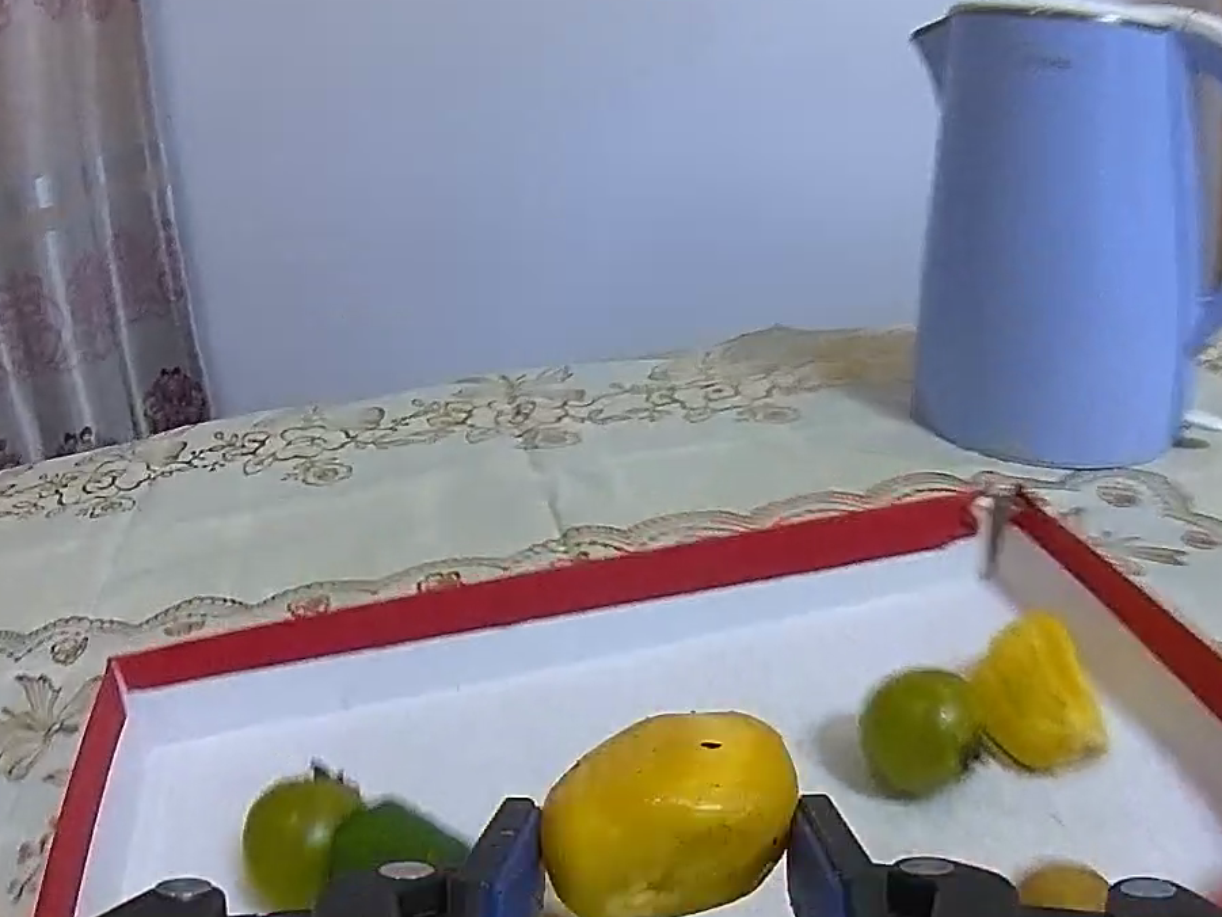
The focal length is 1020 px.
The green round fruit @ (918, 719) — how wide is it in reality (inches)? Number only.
1.3
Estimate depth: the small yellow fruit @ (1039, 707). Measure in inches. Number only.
11.0
